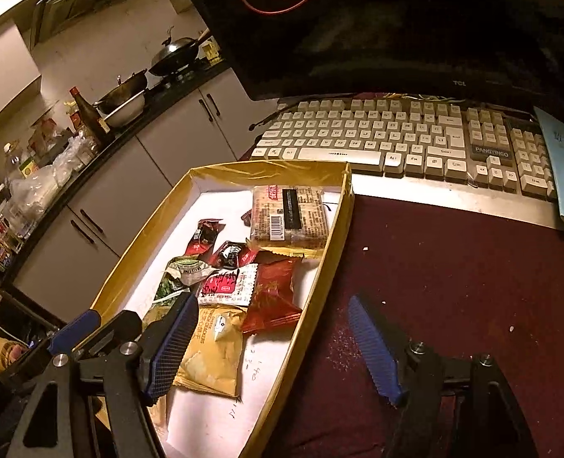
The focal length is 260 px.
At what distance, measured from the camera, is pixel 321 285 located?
0.602 ft

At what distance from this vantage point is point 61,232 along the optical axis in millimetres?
688

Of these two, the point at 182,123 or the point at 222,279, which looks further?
the point at 182,123

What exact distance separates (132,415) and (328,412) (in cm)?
14.9

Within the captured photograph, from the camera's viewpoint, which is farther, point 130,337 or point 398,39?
point 398,39

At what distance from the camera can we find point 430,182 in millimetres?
245

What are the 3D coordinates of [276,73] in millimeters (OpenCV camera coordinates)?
(-7, -253, 367)

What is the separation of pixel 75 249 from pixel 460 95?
1.170 metres

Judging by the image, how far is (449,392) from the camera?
0.195 ft

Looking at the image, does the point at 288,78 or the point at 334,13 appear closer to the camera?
the point at 334,13

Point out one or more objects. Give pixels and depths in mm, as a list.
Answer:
- dark red cloth (453, 276): 180 mm

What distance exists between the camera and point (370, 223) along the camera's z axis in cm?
24.3

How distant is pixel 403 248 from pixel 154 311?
9.12 inches

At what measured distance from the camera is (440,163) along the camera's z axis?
0.232 m

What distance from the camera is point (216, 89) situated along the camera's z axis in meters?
1.127

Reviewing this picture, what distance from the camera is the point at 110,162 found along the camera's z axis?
0.808 metres

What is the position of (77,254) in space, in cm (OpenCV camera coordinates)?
(-78.0, 10.2, 75.5)

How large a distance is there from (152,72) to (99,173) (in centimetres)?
74.3
